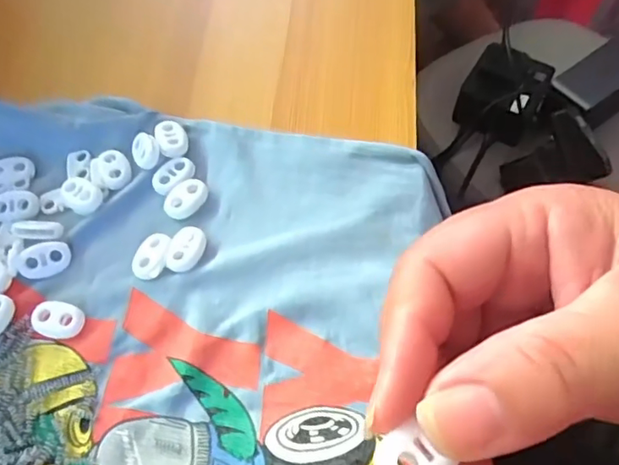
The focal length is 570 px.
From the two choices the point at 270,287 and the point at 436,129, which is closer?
the point at 270,287

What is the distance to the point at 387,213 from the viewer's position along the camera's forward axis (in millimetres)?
260

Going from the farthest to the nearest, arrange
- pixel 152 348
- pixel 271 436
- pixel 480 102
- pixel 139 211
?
pixel 480 102 → pixel 139 211 → pixel 152 348 → pixel 271 436

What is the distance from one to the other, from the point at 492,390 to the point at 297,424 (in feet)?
0.369

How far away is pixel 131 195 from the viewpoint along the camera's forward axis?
274mm

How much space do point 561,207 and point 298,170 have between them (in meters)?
0.152

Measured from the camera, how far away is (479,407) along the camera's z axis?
0.121m

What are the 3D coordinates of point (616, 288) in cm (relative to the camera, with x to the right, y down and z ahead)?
(6.9, 1.3, 12.7)

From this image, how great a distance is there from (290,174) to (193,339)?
3.62 inches

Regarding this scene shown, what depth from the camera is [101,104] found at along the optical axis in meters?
0.292

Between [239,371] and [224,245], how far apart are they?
0.192ft

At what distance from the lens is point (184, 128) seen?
0.955 feet

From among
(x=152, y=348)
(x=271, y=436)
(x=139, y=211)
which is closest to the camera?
(x=271, y=436)

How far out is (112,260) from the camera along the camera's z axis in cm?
25.9

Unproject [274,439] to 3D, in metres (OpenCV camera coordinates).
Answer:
(-0.013, 0.078, 0.215)

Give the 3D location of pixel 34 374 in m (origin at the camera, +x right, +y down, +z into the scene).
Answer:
(-0.114, 0.059, 0.236)

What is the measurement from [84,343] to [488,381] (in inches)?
7.05

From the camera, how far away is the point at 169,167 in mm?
277

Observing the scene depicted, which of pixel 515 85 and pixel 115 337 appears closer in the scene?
pixel 115 337

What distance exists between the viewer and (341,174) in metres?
0.274

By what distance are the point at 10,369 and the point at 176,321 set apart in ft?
0.230

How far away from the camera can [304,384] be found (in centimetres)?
22.6
